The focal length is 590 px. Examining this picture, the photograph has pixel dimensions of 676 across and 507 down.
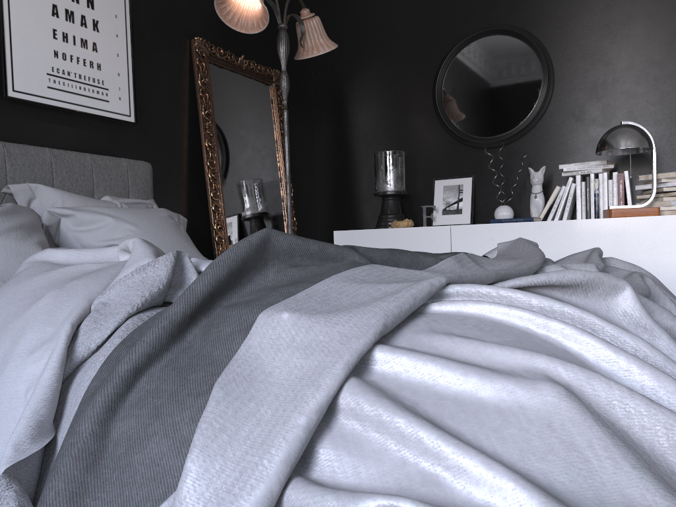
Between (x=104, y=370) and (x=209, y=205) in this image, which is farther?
(x=209, y=205)

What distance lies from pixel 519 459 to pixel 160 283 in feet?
2.86

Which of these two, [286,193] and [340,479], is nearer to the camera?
[340,479]

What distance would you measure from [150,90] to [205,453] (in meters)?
3.31

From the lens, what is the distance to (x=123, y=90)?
3342 mm

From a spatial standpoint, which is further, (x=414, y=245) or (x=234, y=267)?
(x=414, y=245)

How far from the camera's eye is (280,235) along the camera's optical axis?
3.92 ft

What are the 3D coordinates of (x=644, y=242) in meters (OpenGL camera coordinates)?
(1.81, 0.13, -3.46)

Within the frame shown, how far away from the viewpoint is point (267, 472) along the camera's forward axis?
667 mm

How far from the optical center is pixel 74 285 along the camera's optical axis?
1.35 m

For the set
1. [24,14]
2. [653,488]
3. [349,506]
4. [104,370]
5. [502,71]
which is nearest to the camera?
[349,506]

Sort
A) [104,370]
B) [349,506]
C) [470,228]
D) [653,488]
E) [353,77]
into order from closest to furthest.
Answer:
[349,506], [653,488], [104,370], [470,228], [353,77]

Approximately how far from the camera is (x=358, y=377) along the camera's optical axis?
0.78 meters

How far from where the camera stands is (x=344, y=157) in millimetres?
5140

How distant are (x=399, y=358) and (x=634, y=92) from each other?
13.1 feet

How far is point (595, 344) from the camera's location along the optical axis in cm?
87

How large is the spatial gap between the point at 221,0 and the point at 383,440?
3.19 m

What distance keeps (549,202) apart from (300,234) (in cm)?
207

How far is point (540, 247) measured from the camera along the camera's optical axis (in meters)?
3.74

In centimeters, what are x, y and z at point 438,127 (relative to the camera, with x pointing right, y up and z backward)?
(81, 111, -471)

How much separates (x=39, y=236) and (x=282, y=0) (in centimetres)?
342

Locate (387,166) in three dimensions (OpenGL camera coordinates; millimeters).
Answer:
(394, 778, -4622)

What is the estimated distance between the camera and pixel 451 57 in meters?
4.58
